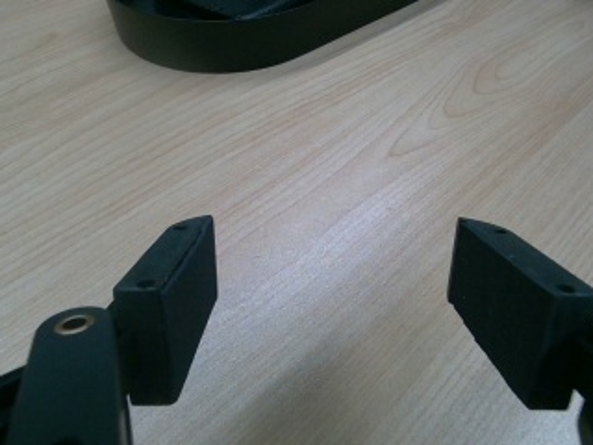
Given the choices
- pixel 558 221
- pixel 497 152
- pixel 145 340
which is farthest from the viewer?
pixel 497 152

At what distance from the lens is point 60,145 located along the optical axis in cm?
19.5

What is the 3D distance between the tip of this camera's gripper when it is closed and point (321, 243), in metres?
0.05

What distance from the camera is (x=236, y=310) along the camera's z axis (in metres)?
0.14

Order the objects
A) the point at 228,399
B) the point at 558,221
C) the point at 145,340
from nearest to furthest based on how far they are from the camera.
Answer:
the point at 145,340 → the point at 228,399 → the point at 558,221

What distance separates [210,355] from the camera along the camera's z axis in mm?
134

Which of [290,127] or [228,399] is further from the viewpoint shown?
[290,127]

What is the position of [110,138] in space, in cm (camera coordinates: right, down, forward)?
(-9.2, -4.2, 19.9)

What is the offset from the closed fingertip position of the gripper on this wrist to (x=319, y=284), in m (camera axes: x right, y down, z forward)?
(0.000, 0.016, 0.037)

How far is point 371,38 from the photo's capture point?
261mm

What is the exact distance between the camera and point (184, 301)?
78 millimetres

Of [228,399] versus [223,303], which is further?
[223,303]

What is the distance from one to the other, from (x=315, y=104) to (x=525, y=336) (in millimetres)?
170

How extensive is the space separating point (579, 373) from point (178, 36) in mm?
226

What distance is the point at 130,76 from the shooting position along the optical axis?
0.759 ft

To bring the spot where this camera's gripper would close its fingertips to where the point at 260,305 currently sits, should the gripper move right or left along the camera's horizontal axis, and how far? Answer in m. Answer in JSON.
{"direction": "left", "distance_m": 0.022}

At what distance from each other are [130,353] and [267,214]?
0.11 meters

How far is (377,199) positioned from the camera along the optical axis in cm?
17.6

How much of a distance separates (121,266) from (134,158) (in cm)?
6.0

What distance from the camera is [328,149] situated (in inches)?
7.72

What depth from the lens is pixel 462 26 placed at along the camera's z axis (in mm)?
270

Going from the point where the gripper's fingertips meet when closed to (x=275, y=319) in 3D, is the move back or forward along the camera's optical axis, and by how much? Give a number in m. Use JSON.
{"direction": "forward", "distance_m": 0.028}

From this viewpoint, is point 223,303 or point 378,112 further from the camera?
point 378,112

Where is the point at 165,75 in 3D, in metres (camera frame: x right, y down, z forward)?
(-0.076, -0.086, 0.233)

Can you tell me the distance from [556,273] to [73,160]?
0.20 metres

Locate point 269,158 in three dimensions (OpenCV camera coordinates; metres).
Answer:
(-0.013, -0.030, 0.191)

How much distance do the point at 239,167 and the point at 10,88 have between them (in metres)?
0.15
